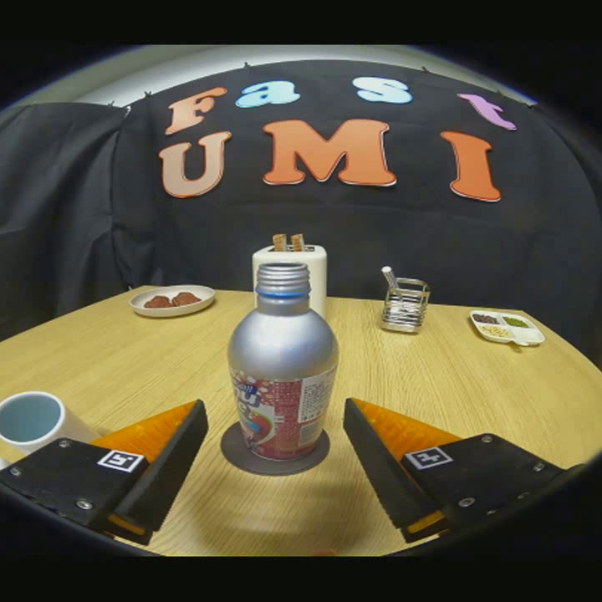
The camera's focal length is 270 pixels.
> More than 100 millimetres wide: is that true of the silver bottle?
A) Yes B) No
B)
> How do the silver bottle and the white plate compare, which is closer to the camera?
A) the white plate B) the silver bottle
B)
> Of the two, the white toaster and the wooden table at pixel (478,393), which is closest to the camera?
A) the wooden table B) the white toaster
A)
> How far does the dark round coaster lie from the point of view of this shot?
A) 86 millimetres B) 184 millimetres C) 40 millimetres
B)
